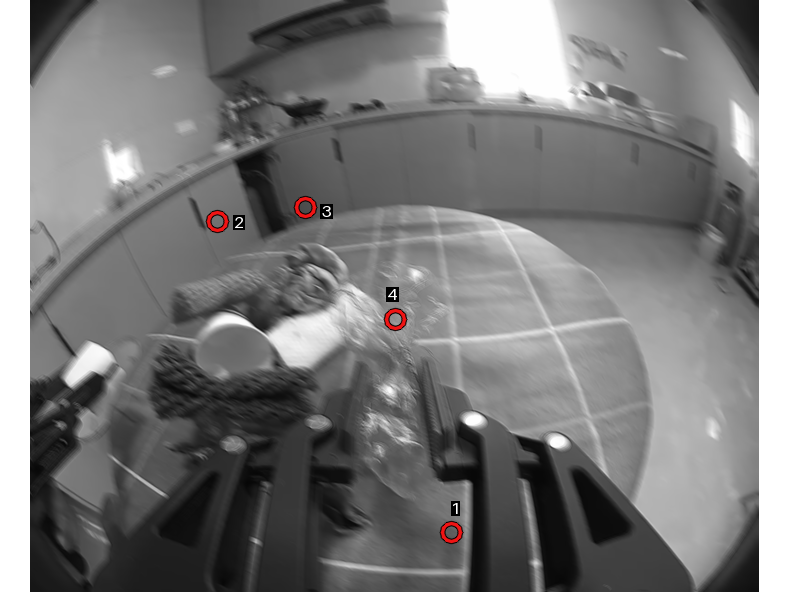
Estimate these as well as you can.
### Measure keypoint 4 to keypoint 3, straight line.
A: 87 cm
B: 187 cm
B: 187 cm

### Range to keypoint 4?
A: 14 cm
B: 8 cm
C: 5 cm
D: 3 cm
A: 14 cm

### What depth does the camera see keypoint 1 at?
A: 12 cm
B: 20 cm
A: 12 cm

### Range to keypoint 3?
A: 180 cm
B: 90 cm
A: 180 cm

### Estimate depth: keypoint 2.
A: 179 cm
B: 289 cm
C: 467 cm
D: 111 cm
D: 111 cm

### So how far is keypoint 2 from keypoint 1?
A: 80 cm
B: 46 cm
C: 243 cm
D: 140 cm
D: 140 cm

